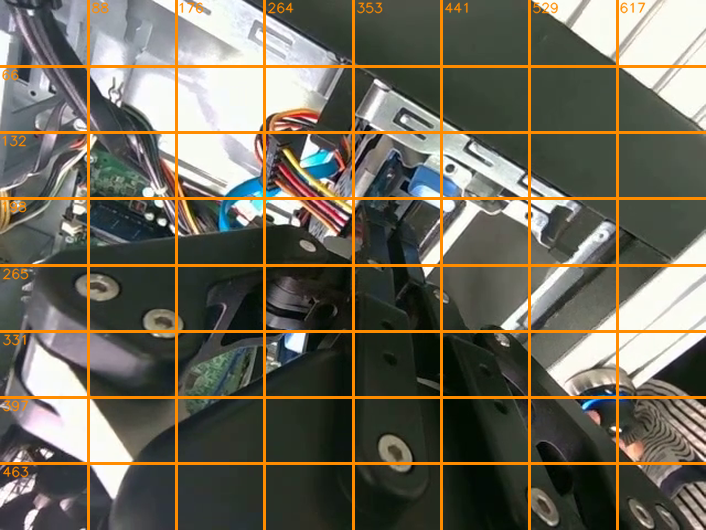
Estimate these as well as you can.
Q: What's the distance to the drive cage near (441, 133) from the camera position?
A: Relative to the camera, the drive cage near (441, 133) sits at a depth of 5.2 inches.
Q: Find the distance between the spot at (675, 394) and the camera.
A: The spot at (675, 394) lies at roughly 26.3 inches from the camera.
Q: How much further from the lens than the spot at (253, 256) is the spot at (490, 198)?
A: The range offset of the spot at (490, 198) beyond the spot at (253, 256) is 2.3 inches.
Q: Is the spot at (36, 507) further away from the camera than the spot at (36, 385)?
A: yep
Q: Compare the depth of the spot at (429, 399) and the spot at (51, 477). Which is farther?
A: Measured from the camera, the farther of the spot at (429, 399) and the spot at (51, 477) is the spot at (51, 477).
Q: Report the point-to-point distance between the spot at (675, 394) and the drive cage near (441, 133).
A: The distance from the spot at (675, 394) to the drive cage near (441, 133) is 29.8 inches.
